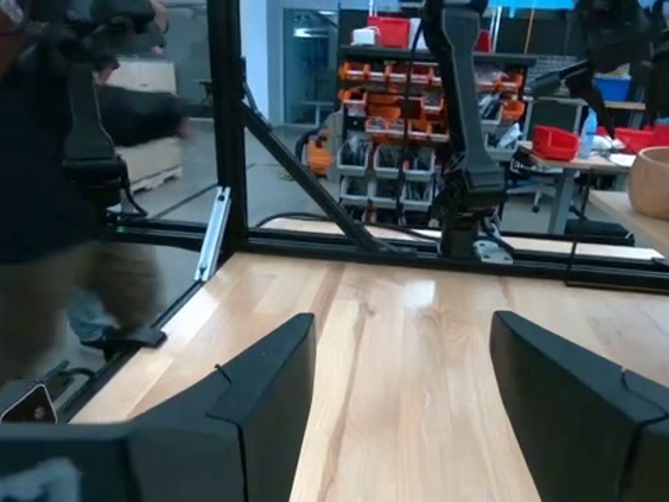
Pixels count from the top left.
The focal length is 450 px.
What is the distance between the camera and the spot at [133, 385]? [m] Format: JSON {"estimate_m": 0.435}
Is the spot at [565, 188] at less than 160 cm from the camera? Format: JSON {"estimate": false}
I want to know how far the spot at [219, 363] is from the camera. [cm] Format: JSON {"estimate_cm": 46.9}
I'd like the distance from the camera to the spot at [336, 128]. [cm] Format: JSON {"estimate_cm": 246.6}
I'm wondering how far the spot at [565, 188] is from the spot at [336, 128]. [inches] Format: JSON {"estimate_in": 51.4}
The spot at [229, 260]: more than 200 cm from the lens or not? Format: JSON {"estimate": false}
